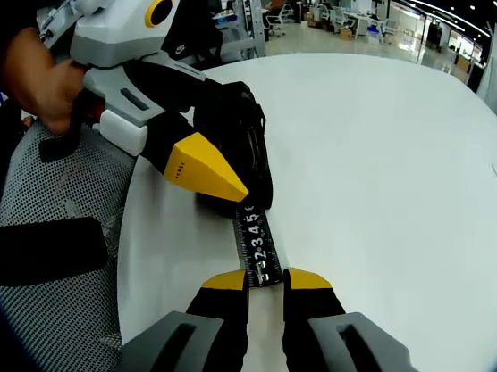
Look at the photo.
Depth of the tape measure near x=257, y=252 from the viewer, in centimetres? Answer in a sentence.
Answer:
The distance between the lens and the tape measure near x=257, y=252 is 12.0 centimetres.
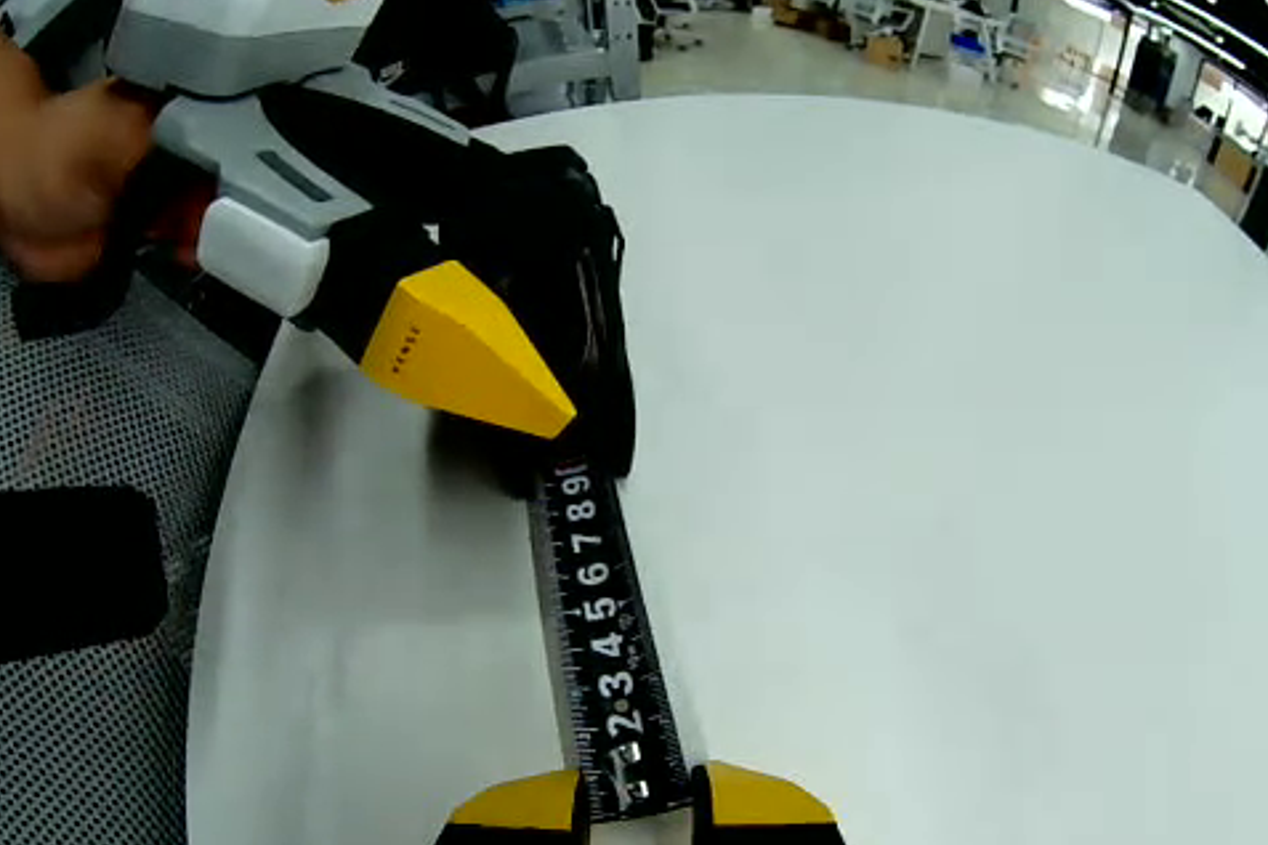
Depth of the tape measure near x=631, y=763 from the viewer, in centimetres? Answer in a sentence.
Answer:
The distance between the lens and the tape measure near x=631, y=763 is 10.7 centimetres.
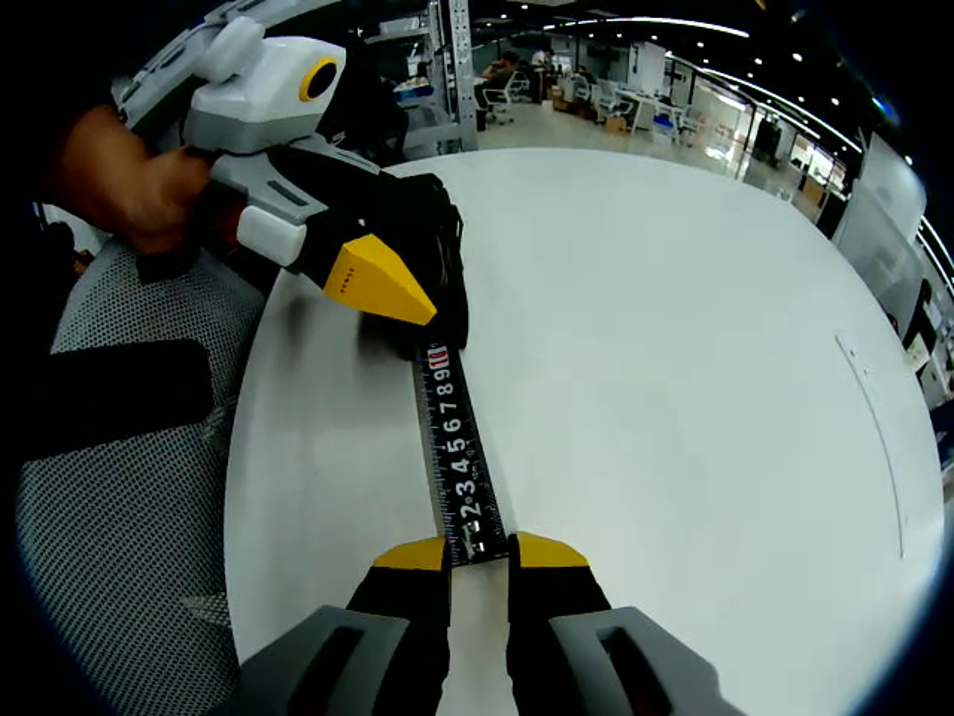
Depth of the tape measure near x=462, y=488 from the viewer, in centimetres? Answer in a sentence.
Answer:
The distance between the lens and the tape measure near x=462, y=488 is 11.8 centimetres.
